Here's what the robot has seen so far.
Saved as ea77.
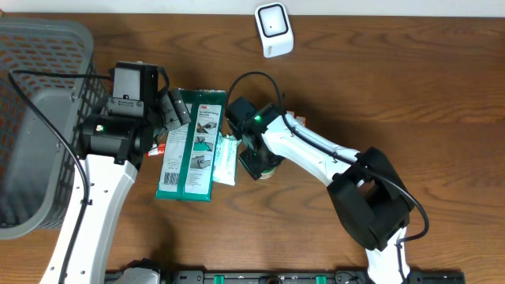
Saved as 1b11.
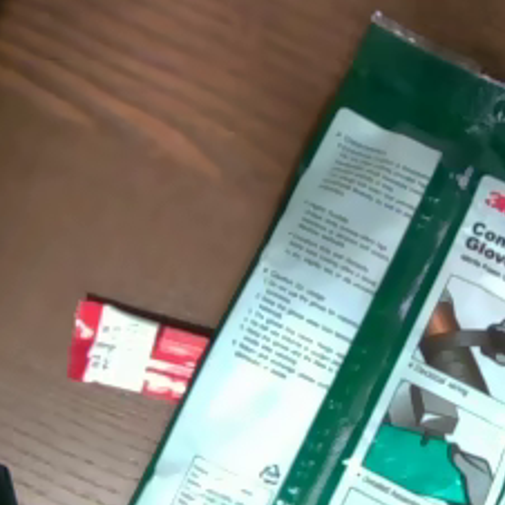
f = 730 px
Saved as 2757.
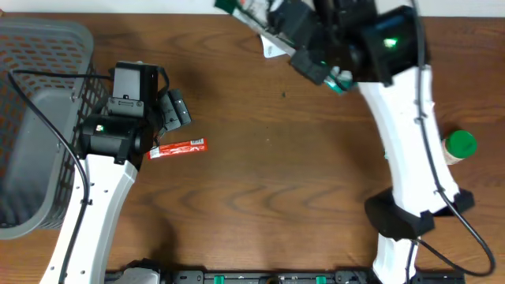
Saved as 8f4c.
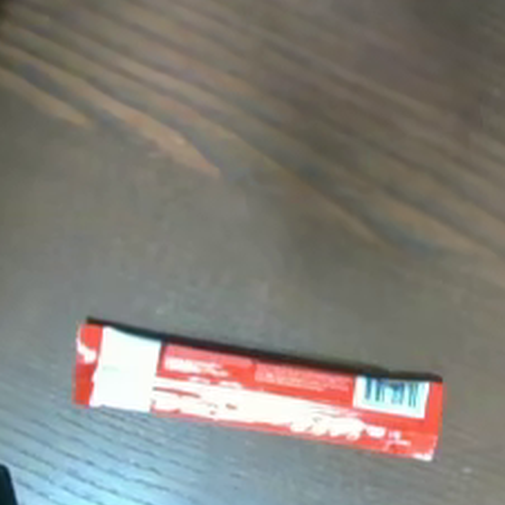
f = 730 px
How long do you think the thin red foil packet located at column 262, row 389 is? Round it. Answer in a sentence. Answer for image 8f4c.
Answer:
Judging from the image, the thin red foil packet located at column 262, row 389 is about 16 centimeters long.
